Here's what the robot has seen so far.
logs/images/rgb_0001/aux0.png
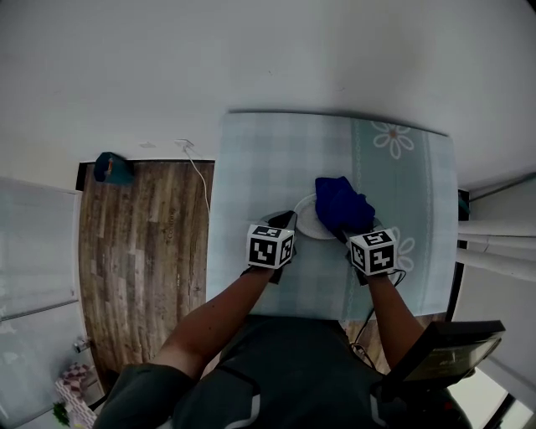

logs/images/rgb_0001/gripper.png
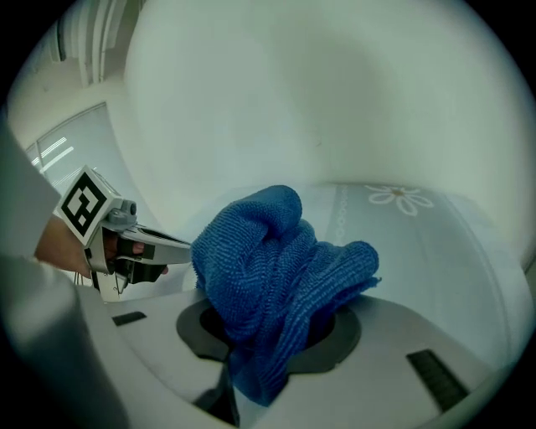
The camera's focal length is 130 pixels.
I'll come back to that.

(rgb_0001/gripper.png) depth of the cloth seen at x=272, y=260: 5.5 cm
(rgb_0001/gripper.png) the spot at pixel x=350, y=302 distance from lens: 4.7 cm
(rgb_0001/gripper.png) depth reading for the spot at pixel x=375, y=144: 21.1 cm
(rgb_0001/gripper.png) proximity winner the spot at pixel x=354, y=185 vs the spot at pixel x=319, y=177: the spot at pixel x=354, y=185
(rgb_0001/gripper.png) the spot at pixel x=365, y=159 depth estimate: 24.2 cm
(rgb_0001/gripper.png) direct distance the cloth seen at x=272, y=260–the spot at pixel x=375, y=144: 33.0 cm
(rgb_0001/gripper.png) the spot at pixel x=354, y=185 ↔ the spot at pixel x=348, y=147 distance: 9.5 cm
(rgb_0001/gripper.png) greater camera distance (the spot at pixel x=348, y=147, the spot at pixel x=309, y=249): the spot at pixel x=348, y=147
